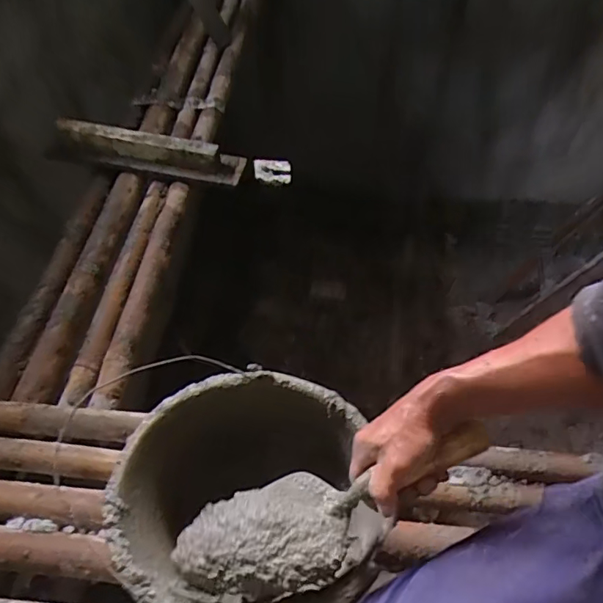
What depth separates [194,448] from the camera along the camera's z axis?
0.60 meters

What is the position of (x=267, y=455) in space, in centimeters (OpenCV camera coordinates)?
(-4.3, 19.6, 62.9)

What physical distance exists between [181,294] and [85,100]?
105.4 centimetres

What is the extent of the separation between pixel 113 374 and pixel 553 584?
28.90 inches

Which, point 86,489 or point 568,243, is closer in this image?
point 86,489

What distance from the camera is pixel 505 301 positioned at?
2481mm

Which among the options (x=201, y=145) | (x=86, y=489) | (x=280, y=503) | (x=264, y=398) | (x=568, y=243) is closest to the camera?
(x=280, y=503)

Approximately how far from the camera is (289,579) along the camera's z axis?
0.43 metres

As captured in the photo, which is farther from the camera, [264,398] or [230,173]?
[230,173]

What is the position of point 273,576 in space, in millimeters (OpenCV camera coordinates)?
(-24, 241, 436)

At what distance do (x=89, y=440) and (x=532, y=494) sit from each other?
64.9 cm

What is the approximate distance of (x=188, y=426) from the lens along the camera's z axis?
58.2cm

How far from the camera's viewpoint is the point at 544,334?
385mm

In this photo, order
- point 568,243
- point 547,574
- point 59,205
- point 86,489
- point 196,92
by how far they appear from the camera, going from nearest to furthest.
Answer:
point 547,574
point 86,489
point 196,92
point 59,205
point 568,243

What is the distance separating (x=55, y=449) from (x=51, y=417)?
55mm

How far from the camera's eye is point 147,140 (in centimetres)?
109.0

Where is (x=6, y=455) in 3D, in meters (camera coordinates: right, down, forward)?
(-0.442, 0.231, 0.743)

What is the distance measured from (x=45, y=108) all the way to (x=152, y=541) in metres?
1.42

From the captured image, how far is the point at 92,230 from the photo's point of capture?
103.4 cm

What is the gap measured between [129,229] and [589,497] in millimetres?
960

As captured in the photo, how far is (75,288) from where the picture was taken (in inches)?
37.54

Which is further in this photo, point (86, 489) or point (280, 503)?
point (86, 489)

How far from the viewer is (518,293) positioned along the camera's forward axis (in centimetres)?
255.8
